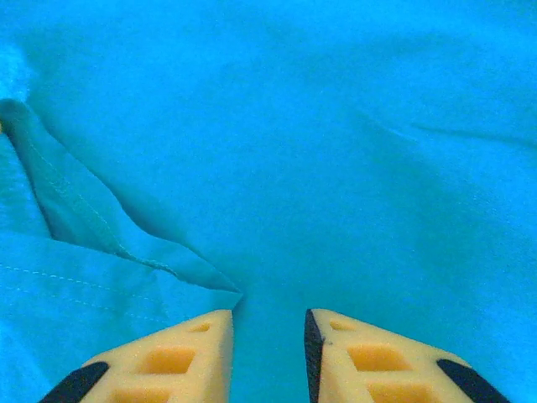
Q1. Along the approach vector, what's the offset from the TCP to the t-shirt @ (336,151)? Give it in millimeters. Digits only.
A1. 42

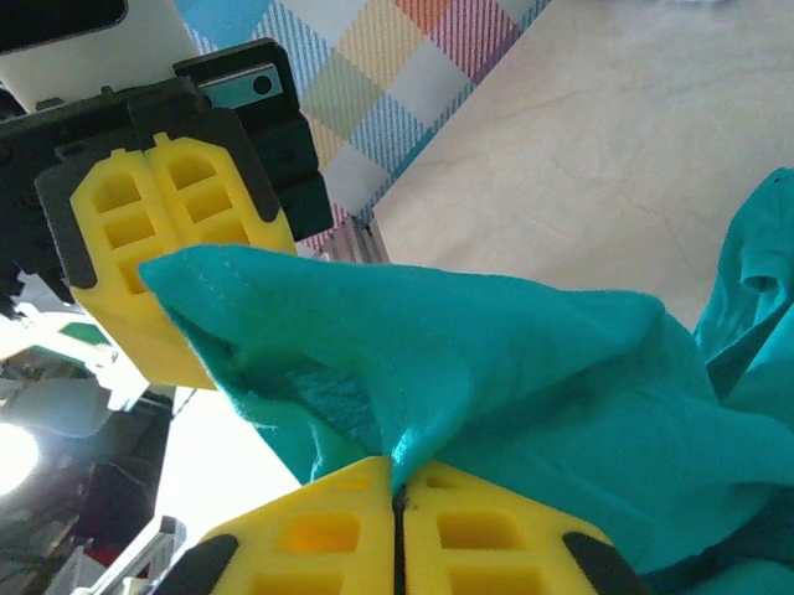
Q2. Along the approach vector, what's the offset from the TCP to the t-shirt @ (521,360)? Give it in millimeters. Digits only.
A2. 11

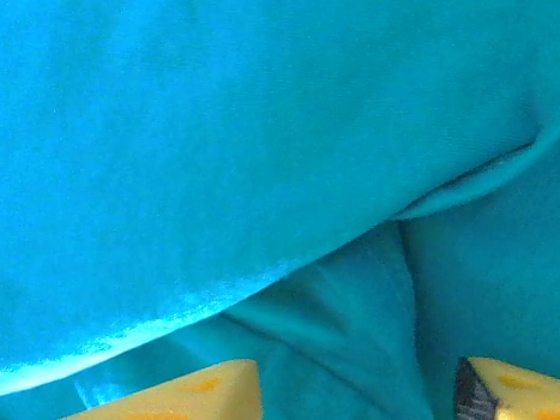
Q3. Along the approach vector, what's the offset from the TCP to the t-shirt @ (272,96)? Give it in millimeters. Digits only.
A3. 25

